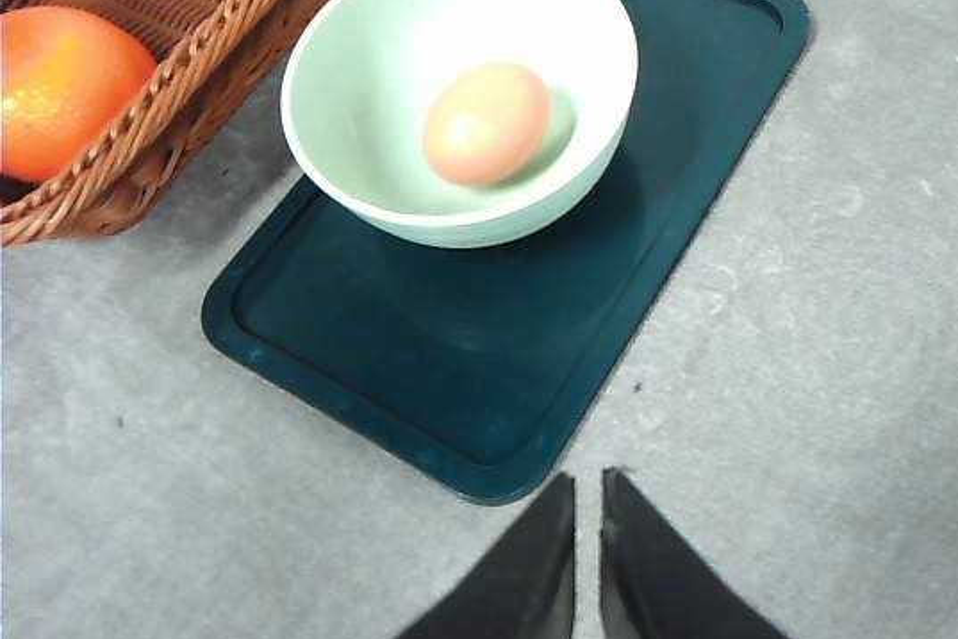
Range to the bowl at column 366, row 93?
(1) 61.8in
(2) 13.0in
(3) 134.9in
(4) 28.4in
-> (2) 13.0in
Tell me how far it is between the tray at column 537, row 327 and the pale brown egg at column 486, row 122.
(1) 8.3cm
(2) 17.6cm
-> (1) 8.3cm
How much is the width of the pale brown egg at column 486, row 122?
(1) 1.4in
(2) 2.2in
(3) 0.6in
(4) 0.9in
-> (2) 2.2in
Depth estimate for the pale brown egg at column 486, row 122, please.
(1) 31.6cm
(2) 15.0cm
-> (1) 31.6cm
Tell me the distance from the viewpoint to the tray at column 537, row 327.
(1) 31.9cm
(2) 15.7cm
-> (1) 31.9cm
